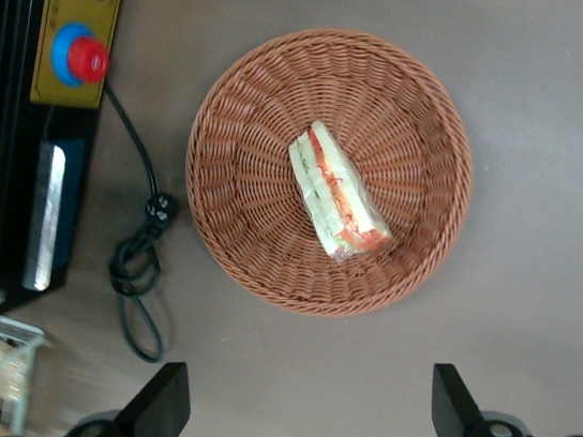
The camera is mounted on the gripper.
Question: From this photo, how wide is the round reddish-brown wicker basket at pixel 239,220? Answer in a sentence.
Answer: The breadth of the round reddish-brown wicker basket at pixel 239,220 is about 29.0 cm.

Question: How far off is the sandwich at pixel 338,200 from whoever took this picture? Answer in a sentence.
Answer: The distance between the lens and the sandwich at pixel 338,200 is 37.9 cm.

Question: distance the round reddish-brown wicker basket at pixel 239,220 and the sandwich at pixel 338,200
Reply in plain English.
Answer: Straight-line distance, the round reddish-brown wicker basket at pixel 239,220 to the sandwich at pixel 338,200: 15.2 cm.

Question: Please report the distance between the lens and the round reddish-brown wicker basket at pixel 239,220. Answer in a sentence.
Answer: The round reddish-brown wicker basket at pixel 239,220 appears at a camera distance of 47.8 cm.

